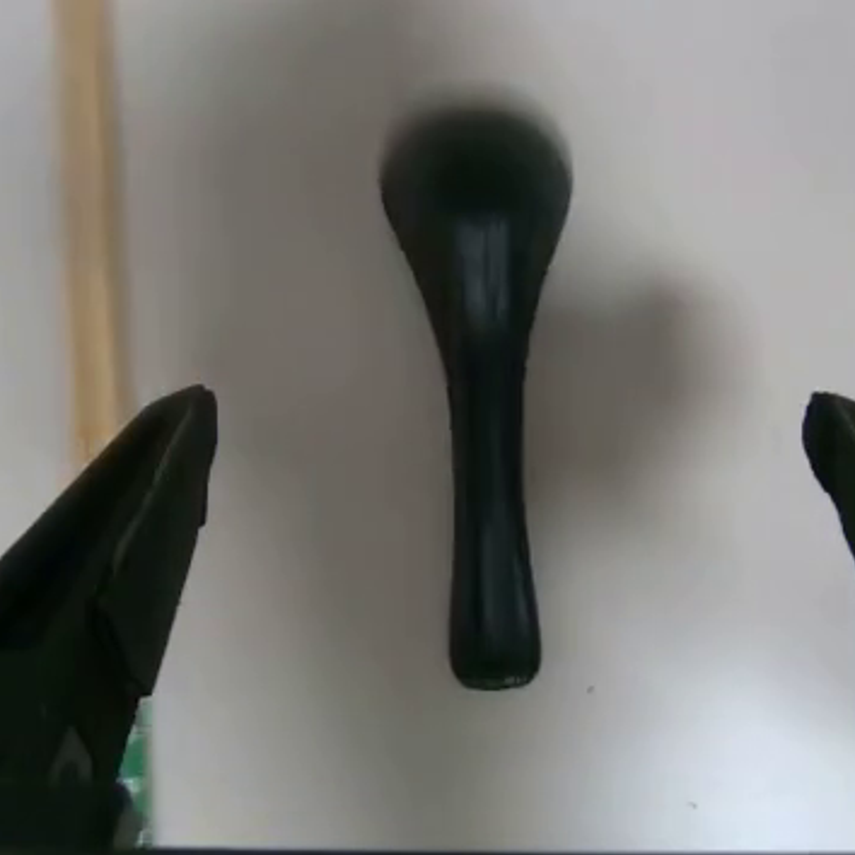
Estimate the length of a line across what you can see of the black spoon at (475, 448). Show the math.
True span ≈ 14.2 cm
Endpoints: (475, 107), (475, 689)
Span in the image = 689 - 107 = 582 px
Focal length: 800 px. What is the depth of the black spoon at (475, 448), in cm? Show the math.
Depth = focal length · true span / span in the image = 800 · 14.2 / 582 = 19.5 cm
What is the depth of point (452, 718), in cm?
19.6
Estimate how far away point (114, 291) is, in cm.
20.6
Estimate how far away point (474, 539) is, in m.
0.19
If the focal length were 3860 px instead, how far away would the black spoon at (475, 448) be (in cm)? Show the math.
Depth = focal length · true span / span in the image = 3860 · 14.2 / 582 = 94.2 cm
